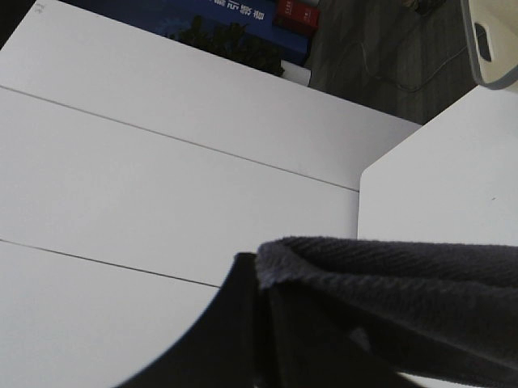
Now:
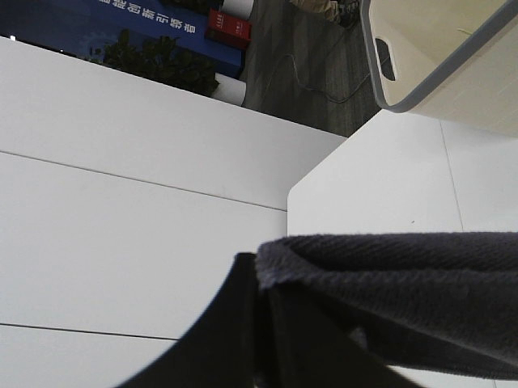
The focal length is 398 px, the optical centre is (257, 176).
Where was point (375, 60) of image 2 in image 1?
[474, 41]
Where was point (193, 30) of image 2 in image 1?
[261, 17]
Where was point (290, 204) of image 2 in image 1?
[362, 185]
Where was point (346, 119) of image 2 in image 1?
[417, 108]
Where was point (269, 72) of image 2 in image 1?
[336, 60]
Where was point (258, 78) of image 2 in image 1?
[324, 66]
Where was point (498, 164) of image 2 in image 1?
out of view
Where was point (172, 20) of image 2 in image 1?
[242, 7]
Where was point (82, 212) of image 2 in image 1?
[178, 177]
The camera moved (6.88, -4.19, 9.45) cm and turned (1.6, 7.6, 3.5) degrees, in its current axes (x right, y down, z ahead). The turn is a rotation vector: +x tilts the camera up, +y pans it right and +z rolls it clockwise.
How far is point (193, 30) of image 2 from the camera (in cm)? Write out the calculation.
Same point in image 1: (261, 17)
Lens distortion: small
Corrected for the turn = (261, 17) rotated by (-1.6, -7.6, -3.5) degrees = (199, 30)
Parallax in x = 199 - 193 = 6 px, too small to triangulate
Depth by eye ≈ 561.2 cm
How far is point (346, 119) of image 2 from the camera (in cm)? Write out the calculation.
Same point in image 1: (417, 108)
Lens distortion: small
Corrected for the turn = (417, 108) rotated by (-1.6, -7.6, -3.5) degrees = (354, 114)
Parallax in x = 354 - 346 = 8 px, too small to triangulate
Depth by eye ≈ 266.4 cm
